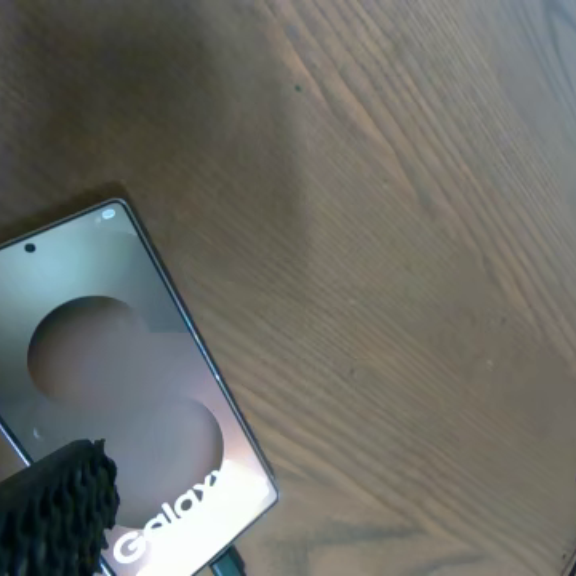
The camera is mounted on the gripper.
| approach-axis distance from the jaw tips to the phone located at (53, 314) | 10 cm |
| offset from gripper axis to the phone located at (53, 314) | 11 cm left, 2 cm down |
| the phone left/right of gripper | left |
